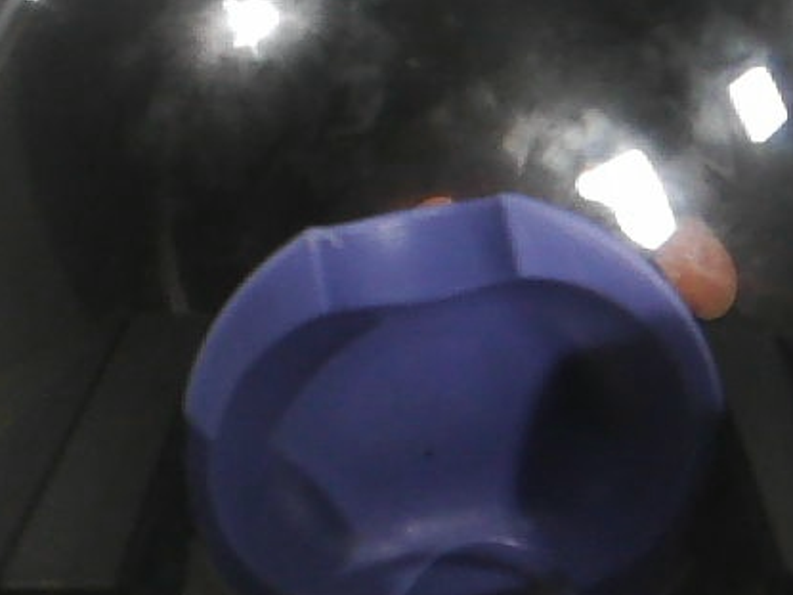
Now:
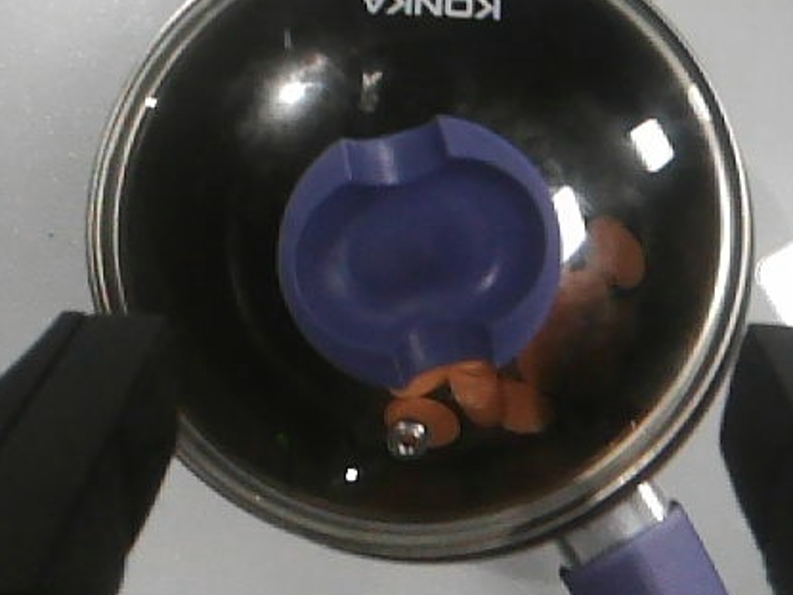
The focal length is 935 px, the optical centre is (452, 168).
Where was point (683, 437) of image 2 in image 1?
out of view
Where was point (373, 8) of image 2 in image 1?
out of view
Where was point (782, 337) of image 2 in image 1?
on the gripper
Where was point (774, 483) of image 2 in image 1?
on the gripper
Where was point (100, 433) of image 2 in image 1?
on the gripper
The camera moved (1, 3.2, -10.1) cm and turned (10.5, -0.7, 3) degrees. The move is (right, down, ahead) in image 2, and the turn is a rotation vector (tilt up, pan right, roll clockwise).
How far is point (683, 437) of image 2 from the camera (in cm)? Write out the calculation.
Same point in image 1: out of view, so can't triangulate
Depth by eye ≈ 25.3 cm
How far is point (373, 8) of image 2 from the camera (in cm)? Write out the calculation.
Same point in image 1: out of view, so can't triangulate
Depth by eye ≈ 24.8 cm
